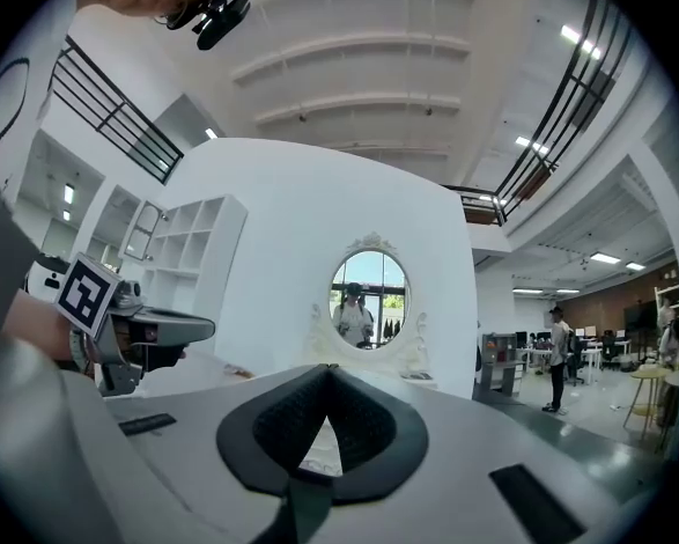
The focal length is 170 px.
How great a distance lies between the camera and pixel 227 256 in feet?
3.834

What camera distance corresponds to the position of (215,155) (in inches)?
71.12

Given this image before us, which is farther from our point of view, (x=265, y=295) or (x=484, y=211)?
(x=484, y=211)

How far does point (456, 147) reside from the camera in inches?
147.83

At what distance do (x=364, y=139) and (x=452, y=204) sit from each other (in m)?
4.739

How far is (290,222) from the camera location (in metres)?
1.201

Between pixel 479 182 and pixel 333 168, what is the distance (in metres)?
4.843

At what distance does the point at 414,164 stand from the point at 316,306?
18.840 ft

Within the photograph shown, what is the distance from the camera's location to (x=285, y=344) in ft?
3.096

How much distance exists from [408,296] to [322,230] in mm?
675

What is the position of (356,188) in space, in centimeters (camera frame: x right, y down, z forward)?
(13.2, -62.0, 122.1)

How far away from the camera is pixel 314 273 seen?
3.420 ft

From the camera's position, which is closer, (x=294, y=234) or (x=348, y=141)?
(x=294, y=234)

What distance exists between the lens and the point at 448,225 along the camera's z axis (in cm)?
104.6

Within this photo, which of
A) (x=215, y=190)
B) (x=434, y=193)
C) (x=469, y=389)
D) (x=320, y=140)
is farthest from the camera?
(x=320, y=140)

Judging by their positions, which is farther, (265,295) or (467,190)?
(467,190)

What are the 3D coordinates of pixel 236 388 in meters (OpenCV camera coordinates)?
(-0.051, 0.059, 0.069)

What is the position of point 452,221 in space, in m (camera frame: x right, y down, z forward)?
(0.764, -0.339, 1.049)

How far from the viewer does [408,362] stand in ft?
2.616

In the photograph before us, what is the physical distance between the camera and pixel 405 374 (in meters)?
0.741

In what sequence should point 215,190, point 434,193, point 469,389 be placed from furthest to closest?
point 215,190, point 434,193, point 469,389

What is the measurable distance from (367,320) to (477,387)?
3.567 metres

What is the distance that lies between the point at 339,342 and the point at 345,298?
254mm
